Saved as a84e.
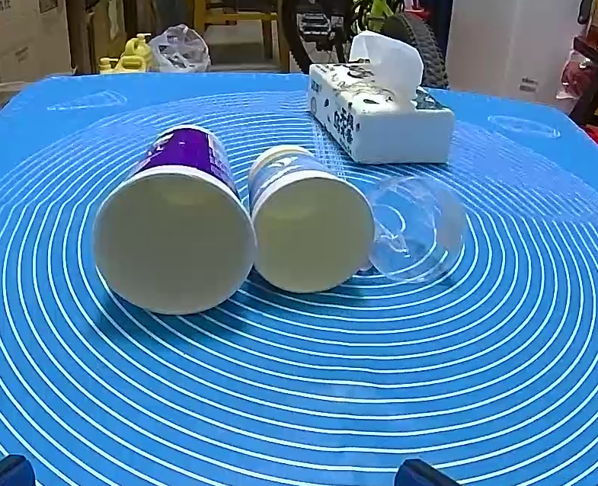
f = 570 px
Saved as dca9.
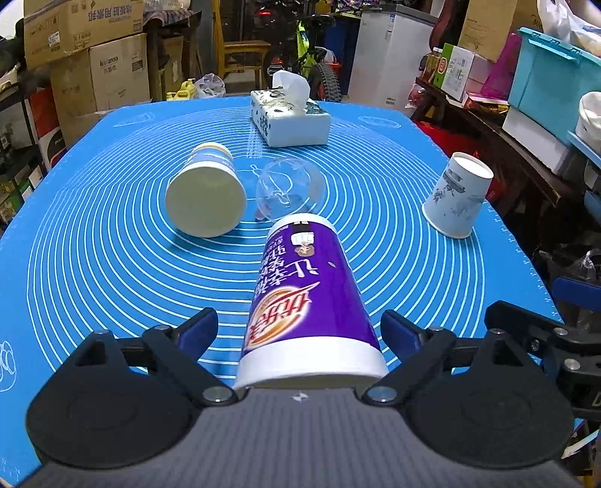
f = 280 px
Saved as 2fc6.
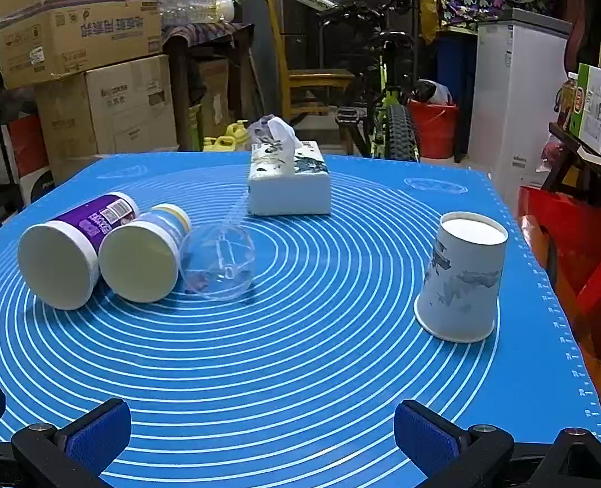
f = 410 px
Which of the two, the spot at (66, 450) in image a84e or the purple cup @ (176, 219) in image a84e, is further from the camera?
The purple cup @ (176, 219) in image a84e is further.
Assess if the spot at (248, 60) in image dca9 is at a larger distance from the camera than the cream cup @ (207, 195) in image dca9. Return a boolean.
true
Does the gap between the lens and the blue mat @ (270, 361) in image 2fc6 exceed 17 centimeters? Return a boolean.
true
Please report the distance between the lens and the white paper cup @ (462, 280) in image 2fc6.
27.2 centimeters.
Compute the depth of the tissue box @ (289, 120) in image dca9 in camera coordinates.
Depth: 34.2 centimeters.
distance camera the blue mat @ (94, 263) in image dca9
Estimated at 20.2 centimeters.
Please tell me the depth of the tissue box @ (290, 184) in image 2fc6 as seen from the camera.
Somewhere near 45.1 centimeters.
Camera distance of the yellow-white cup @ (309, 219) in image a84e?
The depth is 29.5 centimeters.
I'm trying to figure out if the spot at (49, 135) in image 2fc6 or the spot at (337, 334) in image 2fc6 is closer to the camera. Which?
the spot at (337, 334) in image 2fc6
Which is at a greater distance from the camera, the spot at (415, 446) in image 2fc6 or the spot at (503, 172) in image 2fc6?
Looks like the spot at (503, 172) in image 2fc6.
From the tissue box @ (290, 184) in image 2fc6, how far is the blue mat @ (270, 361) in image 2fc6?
Estimated: 22.9 centimeters.
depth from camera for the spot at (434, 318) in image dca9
Looks like 20.4 centimeters.
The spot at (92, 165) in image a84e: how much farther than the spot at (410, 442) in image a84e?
That's about 20.6 centimeters.
